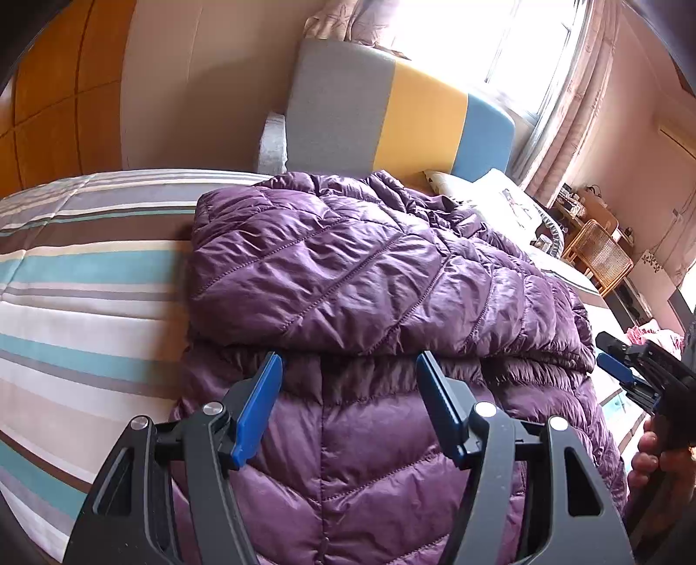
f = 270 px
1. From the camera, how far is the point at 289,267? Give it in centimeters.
Around 15.8 cm.
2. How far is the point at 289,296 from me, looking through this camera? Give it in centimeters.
Close to 14.8 cm.
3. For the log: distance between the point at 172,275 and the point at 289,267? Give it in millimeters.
They're about 111 mm apart.
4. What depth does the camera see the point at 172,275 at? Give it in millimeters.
The camera is 185 mm from the point at 172,275.
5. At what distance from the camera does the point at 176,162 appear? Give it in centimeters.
The camera is 100.6 cm from the point at 176,162.
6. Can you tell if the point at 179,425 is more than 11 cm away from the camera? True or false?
false
